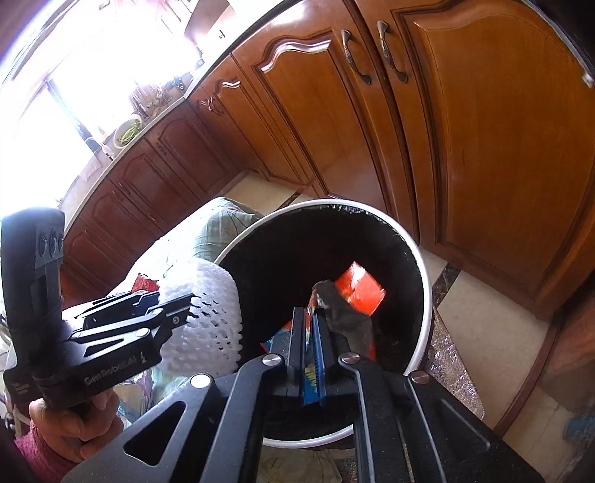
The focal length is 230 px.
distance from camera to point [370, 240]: 19.5 centimeters.
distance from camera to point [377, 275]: 21.8 centimeters.
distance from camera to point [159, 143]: 113.4 centimeters.
